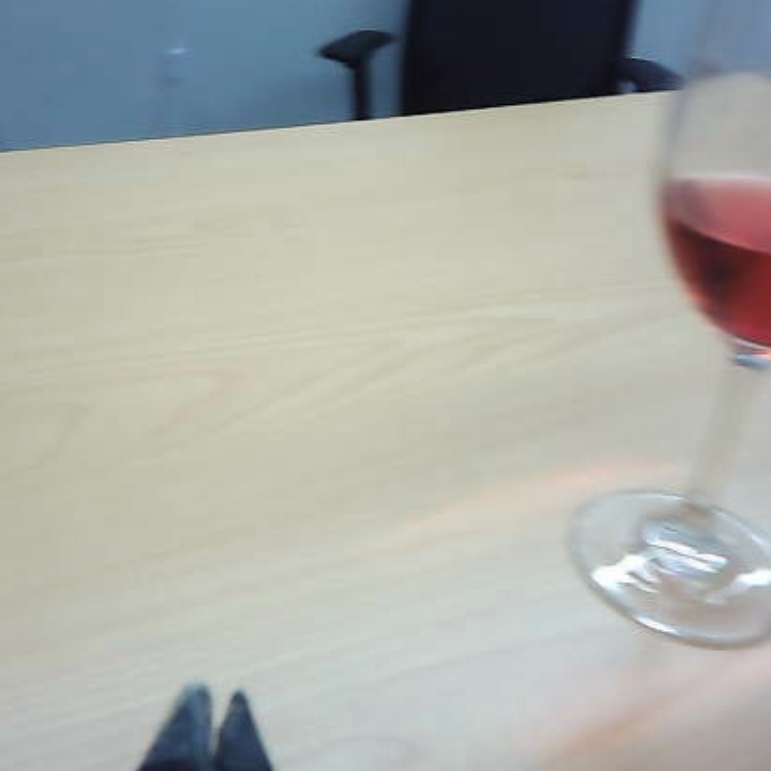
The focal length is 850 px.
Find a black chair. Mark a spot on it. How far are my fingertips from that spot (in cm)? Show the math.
Where the fingertips would meet: pixel (216, 724), depth ≈ 9.5 cm
Black chair: pixel (521, 12), depth ≈ 177.5 cm
Forward = object depth − fingertip depth = 177.5 − 9.5 = 168.0 cm
Right of the fingertips ≈ 46.4 cm
Down from the fingertips ≈ -80.0 cm
Straight-line distance = √(forward² + right² + down²) = √(168.0² + 46.4² + (-80.0)²) = 191.8 cm
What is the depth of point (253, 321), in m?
0.458
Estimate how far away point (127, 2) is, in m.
1.757
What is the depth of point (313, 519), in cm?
32.8
